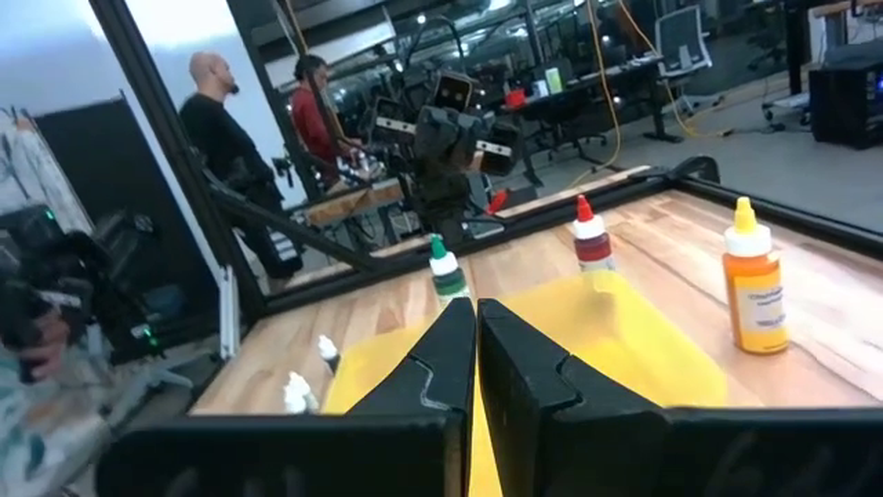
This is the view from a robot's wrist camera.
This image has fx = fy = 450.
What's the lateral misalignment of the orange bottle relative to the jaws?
right by 21.3 cm
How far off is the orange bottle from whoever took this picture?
31.6 cm
